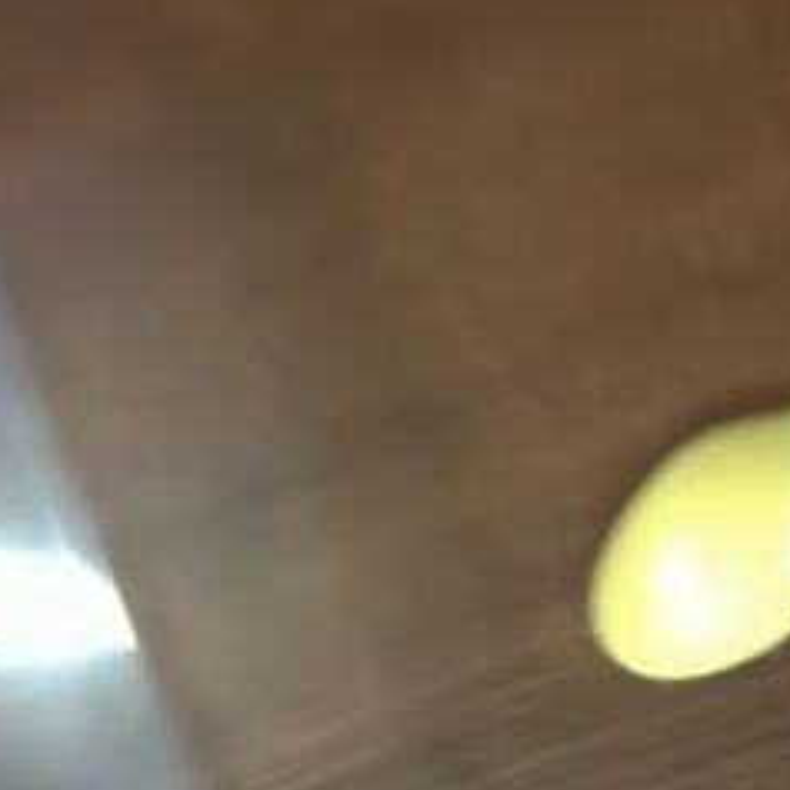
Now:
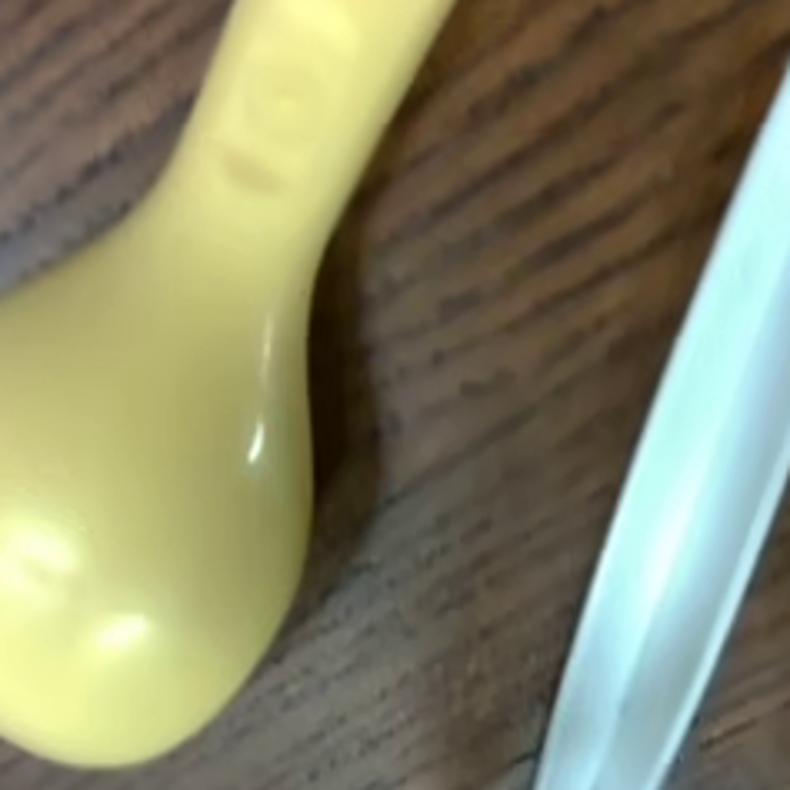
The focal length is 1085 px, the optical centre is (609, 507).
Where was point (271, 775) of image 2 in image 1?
[742, 708]
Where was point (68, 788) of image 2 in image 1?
[614, 694]
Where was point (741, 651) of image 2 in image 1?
out of view
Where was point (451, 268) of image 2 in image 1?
out of view
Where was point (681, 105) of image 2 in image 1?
out of view
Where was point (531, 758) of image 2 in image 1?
out of view
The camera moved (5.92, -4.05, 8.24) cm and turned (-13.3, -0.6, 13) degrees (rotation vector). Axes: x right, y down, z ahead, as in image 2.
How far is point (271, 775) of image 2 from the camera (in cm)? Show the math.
Match in image 1: (742, 708)
Lens distortion: small
With the camera's turn undone = (742, 708) rotated by (13.3, 0.6, -13) degrees = (765, 420)
Parallax in x = 765 - 271 = 494 px
Pixels from centre = 765 - 609 = 156 px
Depth = (focal length * move right - pixels from centre * move ahead) / parallax = (1085 * 5.92 - 156 * 8.24) / 494 = (6423.2 - 1285.44) / 494 = 5137.76 / 494 = 10.4 cm
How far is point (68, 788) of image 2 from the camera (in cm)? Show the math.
Match in image 1: (614, 694)
Lens distortion: small
With the camera's turn undone = (614, 694) rotated by (13.3, 0.6, -13) degrees = (638, 435)
Parallax in x = 638 - 68 = 570 px
Pixels from centre = 638 - 609 = 29 px
Depth = (focal length * move right - pixels from centre * move ahead) / parallax = (1085 * 5.92 - 29 * 8.24) / 570 = (6423.2 - 238.96) / 570 = 6184.24 / 570 = 10.8 cm
